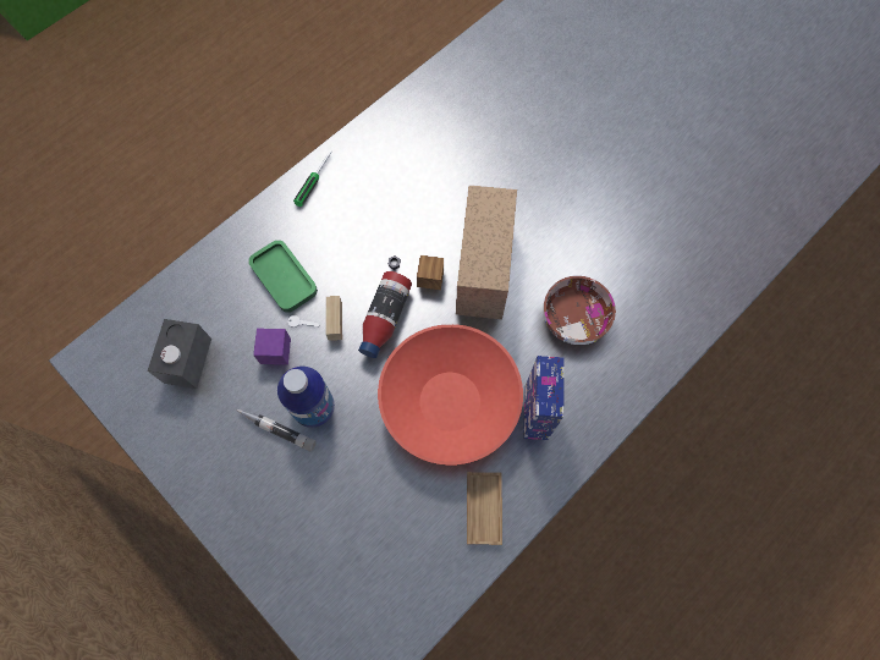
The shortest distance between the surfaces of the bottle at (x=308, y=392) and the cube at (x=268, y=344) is 4 cm.
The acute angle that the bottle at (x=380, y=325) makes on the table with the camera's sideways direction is 71 degrees.
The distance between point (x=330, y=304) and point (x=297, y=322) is 6 cm.
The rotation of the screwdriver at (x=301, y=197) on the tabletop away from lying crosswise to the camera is 64 degrees.
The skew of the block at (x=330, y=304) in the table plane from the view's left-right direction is 87 degrees.
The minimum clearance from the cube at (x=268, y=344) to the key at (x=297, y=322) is 2 cm.
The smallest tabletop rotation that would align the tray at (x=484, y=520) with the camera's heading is 2 degrees.
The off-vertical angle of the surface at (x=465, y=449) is 46 degrees.
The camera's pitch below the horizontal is 69 degrees.
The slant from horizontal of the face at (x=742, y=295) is 0 degrees.
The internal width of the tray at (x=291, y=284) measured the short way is 5 cm.
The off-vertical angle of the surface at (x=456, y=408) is 90 degrees.
